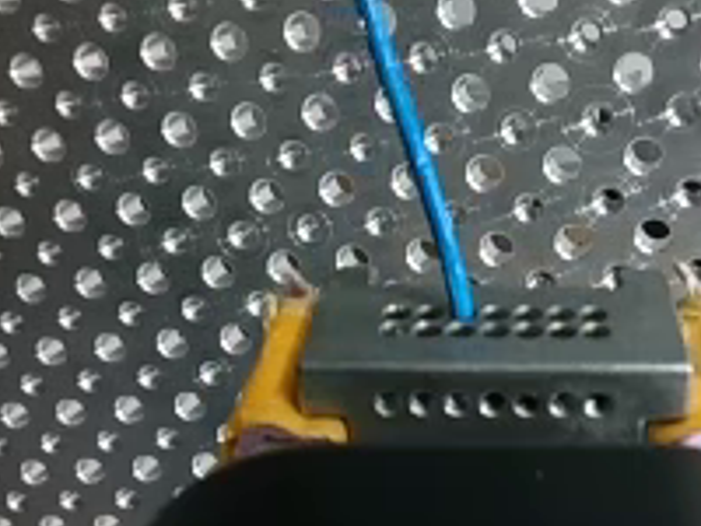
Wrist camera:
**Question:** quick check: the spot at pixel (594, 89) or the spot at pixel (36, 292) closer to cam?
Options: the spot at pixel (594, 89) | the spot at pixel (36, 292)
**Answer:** the spot at pixel (594, 89)

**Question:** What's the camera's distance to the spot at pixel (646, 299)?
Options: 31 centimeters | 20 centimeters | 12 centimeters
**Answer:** 12 centimeters

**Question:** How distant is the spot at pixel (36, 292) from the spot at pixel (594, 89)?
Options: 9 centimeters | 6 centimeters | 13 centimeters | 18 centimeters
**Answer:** 18 centimeters

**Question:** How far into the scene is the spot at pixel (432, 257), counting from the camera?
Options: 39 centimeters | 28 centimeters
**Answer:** 28 centimeters

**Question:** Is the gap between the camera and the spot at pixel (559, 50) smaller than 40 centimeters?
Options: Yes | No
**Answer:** Yes

